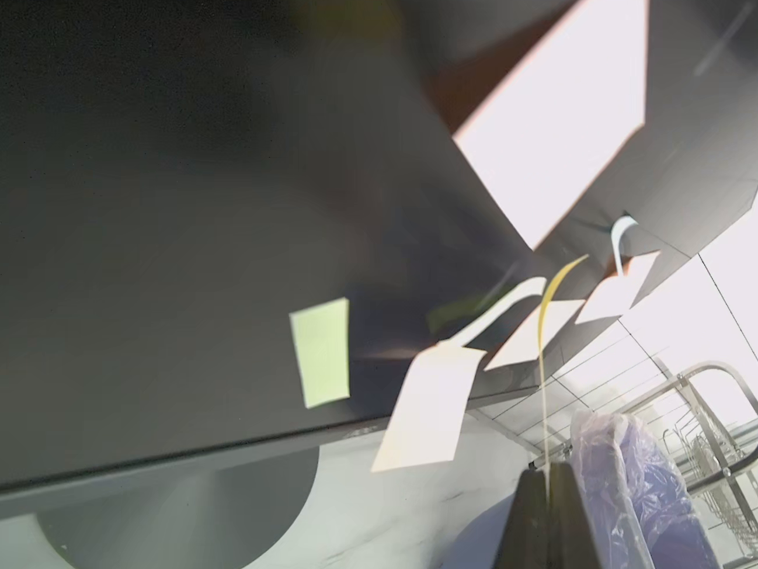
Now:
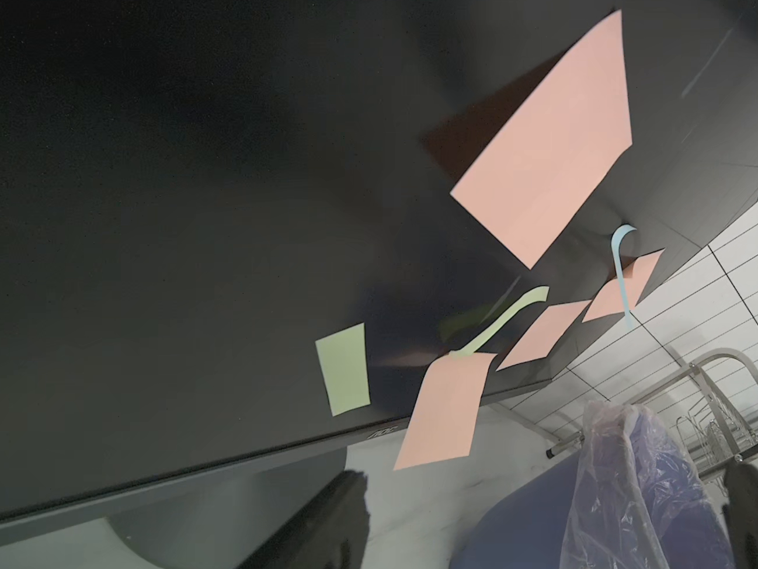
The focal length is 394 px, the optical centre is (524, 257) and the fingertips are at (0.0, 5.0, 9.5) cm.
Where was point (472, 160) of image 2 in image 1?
[480, 100]
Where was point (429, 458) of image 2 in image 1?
[409, 462]
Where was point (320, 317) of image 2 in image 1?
[298, 287]
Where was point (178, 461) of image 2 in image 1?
[146, 449]
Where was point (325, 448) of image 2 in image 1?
[296, 446]
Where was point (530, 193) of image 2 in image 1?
[537, 160]
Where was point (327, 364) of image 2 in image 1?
[302, 343]
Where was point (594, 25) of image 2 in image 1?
out of view
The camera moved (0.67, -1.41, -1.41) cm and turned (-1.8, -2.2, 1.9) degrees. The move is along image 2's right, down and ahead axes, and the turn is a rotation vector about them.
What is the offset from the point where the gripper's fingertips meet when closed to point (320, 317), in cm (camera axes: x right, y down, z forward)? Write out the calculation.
Match in image 1: (298, 287)
Lens distortion: small
Without the rotation = (298, 287) rotated by (1.8, 2.2, -1.9) degrees = (319, 281)
Disparity in y = 281 - 317 = -36 px
Pixels from centre = 281 - 257 = 24 px
Depth = (focal length · move down - pixels from centre · move ahead) / disparity = (394 · (-1.41) - 24 · (-1.41)) / (-36) = (-555.54 - (-33.84)) / (-36) = -521.7 / (-36) = 14.5 cm
Right of the camera = (x - centre x) · depth / focal length = (320 - 524) · 14.5 / 394 = -7.5 cm
Down from the camera = (y - centre y) · depth / focal length = (317 - 257) · 14.5 / 394 = 2.2 cm
From the fingertips = (right, down, depth) - fingertips = (-7.5, 2.2, 14.5) - (0.0, 5.0, 9.5) = (-7.5, -2.8, 5.0) cm
Between the fingers? no
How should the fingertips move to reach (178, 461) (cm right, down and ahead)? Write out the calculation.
Match in image 1: (146, 449)
Lens distortion: small, but non-square pixels can throw off triangulation
Depth by eye ≈ 16.9 cm
Right of the camera ≈ -14.9 cm
Down from the camera ≈ 8.2 cm
From the fingertips = (right, down, depth) - fingertips = (-14.9, 8.2, 16.9) - (0.0, 5.0, 9.5) = (-14.9, 3.2, 7.4) cm
Between the fingers? no
